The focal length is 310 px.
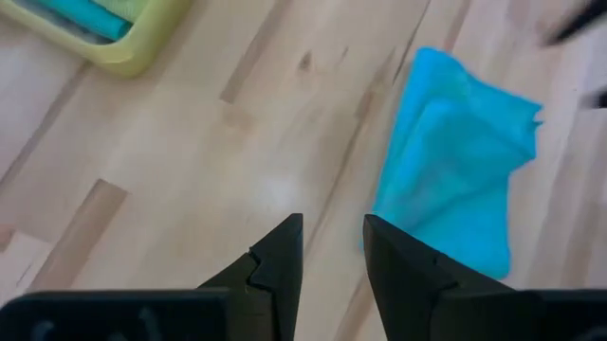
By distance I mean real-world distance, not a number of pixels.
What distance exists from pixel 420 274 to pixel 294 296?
0.120 feet

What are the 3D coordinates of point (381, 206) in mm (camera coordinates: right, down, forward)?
(65, 28, 262)

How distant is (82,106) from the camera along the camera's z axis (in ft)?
0.722

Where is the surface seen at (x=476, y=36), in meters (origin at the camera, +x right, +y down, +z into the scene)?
(0.185, -0.149, 0.331)

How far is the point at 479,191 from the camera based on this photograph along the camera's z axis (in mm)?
291

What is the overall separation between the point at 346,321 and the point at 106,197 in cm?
21.3

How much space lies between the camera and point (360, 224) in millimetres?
273

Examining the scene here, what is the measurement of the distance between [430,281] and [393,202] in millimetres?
207

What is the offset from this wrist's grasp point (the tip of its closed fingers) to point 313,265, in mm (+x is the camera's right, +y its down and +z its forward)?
(-4, 58, 148)

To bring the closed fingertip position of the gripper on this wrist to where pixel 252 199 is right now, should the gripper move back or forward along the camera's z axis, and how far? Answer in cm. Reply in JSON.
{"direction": "forward", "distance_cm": 13.9}

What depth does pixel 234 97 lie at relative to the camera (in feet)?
0.826

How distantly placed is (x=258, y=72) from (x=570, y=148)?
36.5 cm

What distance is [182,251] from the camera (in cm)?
23.0

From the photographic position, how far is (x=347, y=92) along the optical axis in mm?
281

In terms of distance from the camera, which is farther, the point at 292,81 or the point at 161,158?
the point at 292,81

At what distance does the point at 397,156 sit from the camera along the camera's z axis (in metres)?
0.269

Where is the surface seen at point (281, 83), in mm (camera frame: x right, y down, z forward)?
(-21, -77, 264)

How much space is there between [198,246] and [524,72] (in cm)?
38.9

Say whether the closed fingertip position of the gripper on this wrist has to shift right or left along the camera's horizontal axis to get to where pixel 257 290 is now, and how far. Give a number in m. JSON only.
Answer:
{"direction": "left", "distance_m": 0.019}

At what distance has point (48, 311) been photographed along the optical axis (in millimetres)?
35

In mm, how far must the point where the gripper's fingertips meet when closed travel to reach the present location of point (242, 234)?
150

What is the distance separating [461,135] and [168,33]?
10.60 inches

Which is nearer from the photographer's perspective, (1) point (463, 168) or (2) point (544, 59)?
(1) point (463, 168)

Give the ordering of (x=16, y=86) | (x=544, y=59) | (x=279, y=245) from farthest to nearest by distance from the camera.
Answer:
(x=544, y=59) → (x=16, y=86) → (x=279, y=245)

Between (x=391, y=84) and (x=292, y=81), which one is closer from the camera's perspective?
(x=292, y=81)

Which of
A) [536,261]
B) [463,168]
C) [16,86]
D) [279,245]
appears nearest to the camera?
[279,245]

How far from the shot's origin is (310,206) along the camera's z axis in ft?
0.858
